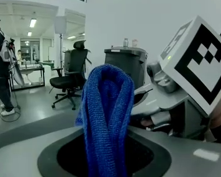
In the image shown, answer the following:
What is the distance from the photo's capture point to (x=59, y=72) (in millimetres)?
1664

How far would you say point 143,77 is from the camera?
135.8 cm

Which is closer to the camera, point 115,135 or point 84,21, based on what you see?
point 115,135

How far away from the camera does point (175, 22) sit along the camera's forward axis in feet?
3.823

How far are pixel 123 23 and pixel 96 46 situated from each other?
3.252 ft

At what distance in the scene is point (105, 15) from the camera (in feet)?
6.586

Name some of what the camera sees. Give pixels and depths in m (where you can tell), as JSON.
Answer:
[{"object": "blue knitted cloth", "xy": [106, 135]}, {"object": "grey bin", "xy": [125, 64], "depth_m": 1.158}]

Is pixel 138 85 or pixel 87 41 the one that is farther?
pixel 87 41

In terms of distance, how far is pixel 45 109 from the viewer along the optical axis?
138.1 cm

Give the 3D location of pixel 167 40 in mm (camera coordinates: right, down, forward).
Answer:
(983, -803, 1351)

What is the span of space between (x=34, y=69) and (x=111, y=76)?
9.443 ft

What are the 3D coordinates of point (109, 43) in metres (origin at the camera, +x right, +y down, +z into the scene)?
(-0.013, -1.113, 2.138)

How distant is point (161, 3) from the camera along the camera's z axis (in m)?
1.188

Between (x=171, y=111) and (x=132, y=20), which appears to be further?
(x=132, y=20)

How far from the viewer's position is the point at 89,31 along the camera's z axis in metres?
2.511

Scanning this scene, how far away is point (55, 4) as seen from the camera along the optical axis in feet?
5.753

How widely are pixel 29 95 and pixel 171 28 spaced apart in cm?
315.5

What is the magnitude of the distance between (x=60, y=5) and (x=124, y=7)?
6.047 feet
